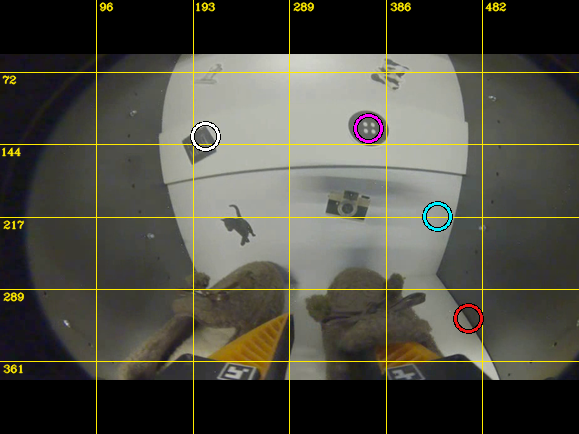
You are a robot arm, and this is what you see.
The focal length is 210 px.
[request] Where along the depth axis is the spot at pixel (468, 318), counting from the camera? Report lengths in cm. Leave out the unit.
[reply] 13.9
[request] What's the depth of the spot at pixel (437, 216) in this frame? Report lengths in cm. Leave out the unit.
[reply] 19.4
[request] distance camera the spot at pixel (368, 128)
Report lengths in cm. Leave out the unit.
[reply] 17.3
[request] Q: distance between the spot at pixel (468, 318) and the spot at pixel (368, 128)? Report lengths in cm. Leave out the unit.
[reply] 26.5
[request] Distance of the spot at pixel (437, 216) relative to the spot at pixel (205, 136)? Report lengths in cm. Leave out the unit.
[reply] 28.0
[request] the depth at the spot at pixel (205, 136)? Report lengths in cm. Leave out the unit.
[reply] 19.5
